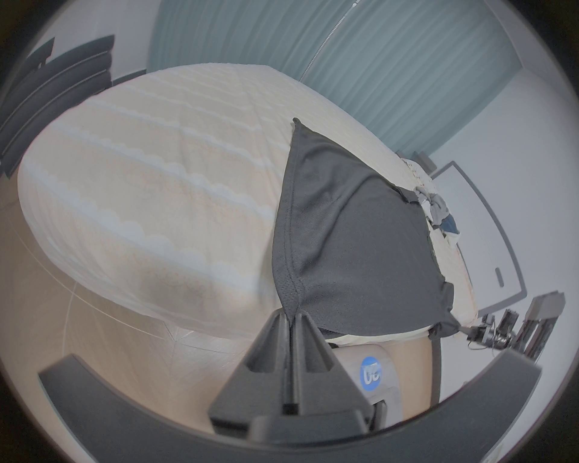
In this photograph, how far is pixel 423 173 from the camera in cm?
107.8

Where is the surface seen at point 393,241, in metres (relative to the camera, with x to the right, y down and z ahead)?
(0.195, 0.019, 0.260)

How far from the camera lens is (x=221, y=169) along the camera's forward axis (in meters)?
0.167

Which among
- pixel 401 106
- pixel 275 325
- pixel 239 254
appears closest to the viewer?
pixel 275 325

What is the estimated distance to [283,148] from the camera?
25.1cm

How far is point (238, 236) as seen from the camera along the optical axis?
14.2 centimetres

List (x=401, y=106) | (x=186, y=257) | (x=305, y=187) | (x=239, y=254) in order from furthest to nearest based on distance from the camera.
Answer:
(x=401, y=106), (x=305, y=187), (x=239, y=254), (x=186, y=257)

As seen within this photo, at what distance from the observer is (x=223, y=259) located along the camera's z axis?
12.7 cm

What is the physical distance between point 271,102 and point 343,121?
50.8 cm

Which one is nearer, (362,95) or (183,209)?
(183,209)

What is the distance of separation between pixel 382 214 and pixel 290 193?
0.673ft

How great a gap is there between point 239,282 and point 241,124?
0.839ft

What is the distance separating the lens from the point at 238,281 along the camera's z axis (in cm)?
12.6

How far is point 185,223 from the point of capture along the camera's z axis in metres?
0.121

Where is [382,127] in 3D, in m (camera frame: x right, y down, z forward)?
(0.967, -1.080, 1.282)

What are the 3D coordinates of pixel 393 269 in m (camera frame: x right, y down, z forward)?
(0.174, 0.062, 0.227)

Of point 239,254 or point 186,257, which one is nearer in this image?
point 186,257

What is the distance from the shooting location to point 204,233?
0.415ft

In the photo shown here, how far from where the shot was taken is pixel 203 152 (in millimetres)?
165

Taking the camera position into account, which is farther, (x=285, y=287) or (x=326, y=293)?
(x=326, y=293)

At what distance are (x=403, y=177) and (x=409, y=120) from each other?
43.48 inches

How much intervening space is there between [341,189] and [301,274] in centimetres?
16.0

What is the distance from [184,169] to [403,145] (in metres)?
2.135
